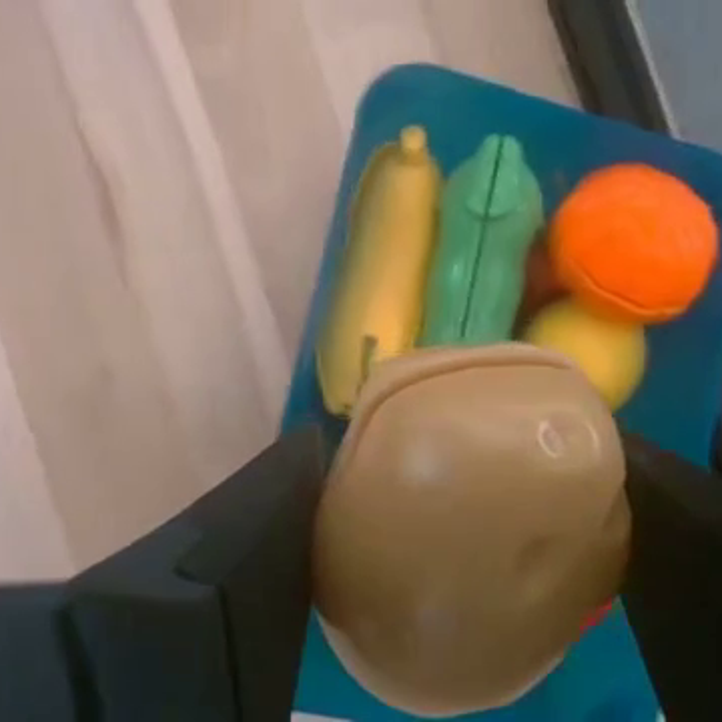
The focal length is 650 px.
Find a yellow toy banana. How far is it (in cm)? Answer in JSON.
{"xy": [378, 261], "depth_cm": 20.1}
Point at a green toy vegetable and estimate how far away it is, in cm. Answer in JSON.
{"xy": [478, 253], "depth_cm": 20.2}
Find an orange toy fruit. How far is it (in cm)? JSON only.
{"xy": [634, 237], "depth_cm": 19.5}
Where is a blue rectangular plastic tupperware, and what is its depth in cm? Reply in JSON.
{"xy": [704, 301], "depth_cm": 20.6}
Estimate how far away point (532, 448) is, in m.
0.081
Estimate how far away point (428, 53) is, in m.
0.259
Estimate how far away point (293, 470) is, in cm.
8.3
